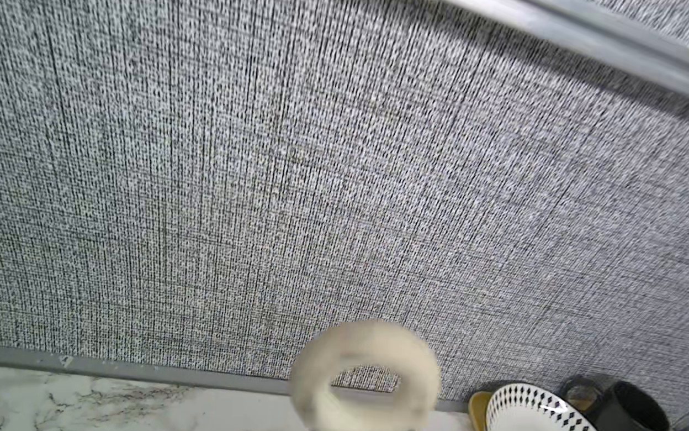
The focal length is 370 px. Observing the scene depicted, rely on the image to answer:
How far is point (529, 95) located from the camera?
0.363m

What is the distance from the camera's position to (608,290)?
0.500 meters

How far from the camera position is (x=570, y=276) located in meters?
0.484

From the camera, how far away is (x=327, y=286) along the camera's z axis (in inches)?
18.15

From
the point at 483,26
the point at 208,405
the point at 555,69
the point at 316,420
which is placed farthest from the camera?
the point at 208,405

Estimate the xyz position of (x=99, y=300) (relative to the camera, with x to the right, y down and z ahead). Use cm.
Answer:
(-28.7, 9.5, 43.4)

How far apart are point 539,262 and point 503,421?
0.231 meters

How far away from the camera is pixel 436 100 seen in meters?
0.358

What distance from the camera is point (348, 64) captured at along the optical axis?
1.095 ft

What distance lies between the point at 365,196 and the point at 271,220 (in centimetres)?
10.5

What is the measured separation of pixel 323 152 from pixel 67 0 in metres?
0.220

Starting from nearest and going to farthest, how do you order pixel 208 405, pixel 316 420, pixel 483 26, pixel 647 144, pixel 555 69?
pixel 316 420 → pixel 483 26 → pixel 555 69 → pixel 647 144 → pixel 208 405

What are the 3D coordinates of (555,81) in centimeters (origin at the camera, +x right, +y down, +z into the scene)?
(20.0, -11.7, 35.8)

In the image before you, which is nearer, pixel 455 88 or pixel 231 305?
pixel 455 88

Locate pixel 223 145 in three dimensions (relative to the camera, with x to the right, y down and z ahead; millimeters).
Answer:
(-113, -61, 361)

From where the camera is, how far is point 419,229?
0.432 m

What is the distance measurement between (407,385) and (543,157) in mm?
387

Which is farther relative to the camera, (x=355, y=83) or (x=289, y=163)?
(x=289, y=163)

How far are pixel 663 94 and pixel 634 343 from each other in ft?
1.223

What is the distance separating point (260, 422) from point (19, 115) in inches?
14.97

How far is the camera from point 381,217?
1.378 ft

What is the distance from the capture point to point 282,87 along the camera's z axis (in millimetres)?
339

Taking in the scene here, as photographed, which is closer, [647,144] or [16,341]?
[647,144]
